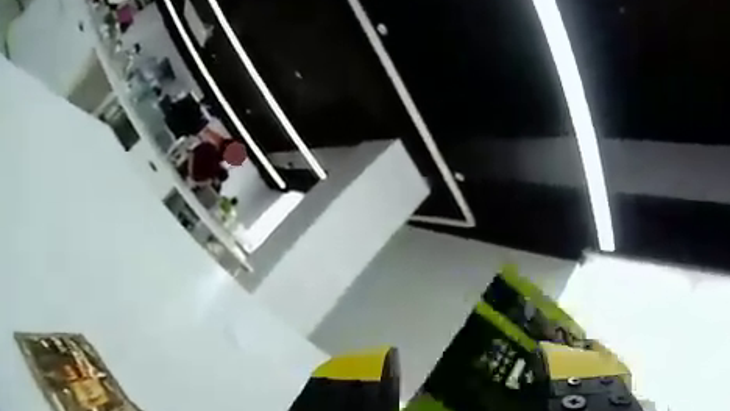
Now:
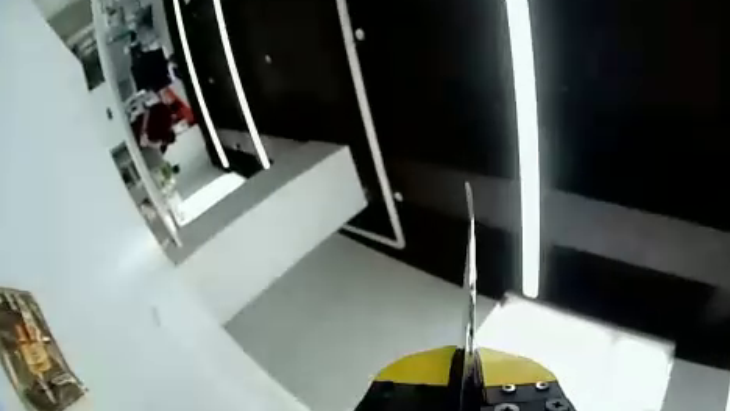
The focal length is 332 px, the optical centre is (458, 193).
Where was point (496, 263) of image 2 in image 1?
[568, 222]
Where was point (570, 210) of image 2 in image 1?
[629, 156]
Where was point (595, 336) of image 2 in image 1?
[674, 278]
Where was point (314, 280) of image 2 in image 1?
[393, 275]
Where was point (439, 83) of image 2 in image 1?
[477, 59]
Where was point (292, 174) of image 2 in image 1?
[349, 178]
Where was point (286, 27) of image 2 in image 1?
[305, 40]
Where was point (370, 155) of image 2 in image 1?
[422, 143]
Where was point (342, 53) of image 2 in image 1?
[370, 52]
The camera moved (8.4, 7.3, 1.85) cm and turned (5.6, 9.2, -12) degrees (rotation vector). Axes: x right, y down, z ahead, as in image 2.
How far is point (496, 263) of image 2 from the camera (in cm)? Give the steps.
Same point in image 1: (568, 222)
Lens distortion: small
Corrected for the turn = (568, 222) rotated by (-5.6, -9.2, 12) degrees = (501, 270)
Parallax in y = 270 - 263 = 7 px, too small to triangulate
Estimated depth: about 295.7 cm
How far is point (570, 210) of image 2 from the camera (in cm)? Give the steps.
Same point in image 1: (629, 156)
Lens distortion: too large to triangulate
Estimated depth: about 229.5 cm
